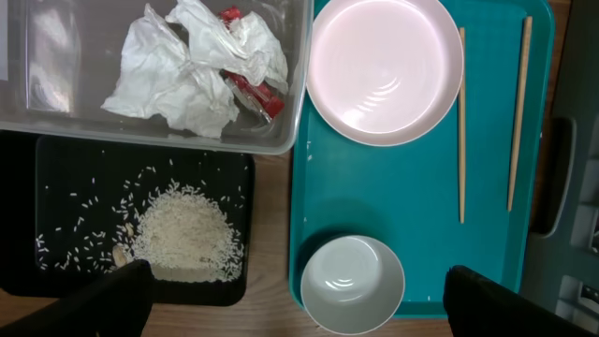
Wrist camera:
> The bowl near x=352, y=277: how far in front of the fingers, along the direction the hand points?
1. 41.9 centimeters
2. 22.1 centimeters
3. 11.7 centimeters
2
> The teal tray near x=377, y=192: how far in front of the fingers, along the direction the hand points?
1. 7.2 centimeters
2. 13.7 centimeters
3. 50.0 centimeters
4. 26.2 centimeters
4
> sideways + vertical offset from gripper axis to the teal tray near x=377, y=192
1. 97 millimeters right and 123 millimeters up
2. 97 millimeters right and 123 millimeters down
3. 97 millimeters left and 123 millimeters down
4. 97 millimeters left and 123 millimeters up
2
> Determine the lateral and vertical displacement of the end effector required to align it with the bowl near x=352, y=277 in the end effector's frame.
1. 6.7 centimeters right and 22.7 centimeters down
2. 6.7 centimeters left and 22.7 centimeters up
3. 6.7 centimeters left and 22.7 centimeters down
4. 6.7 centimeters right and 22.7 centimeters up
1
